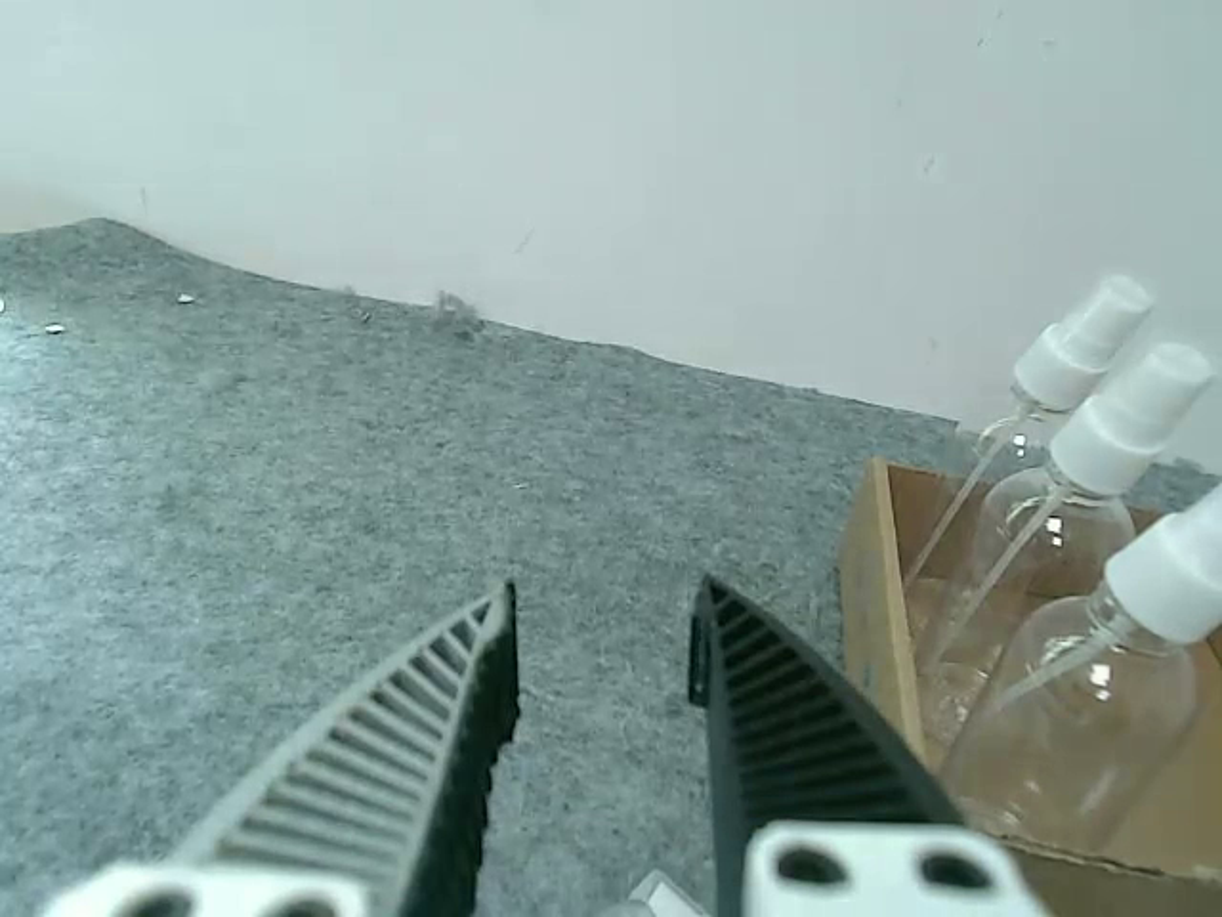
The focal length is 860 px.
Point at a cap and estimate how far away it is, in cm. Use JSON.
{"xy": [1066, 362], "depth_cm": 29.3}
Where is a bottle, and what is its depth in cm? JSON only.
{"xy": [1093, 702], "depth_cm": 25.3}
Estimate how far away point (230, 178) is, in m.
0.607
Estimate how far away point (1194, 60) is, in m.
0.425
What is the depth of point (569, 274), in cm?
58.8
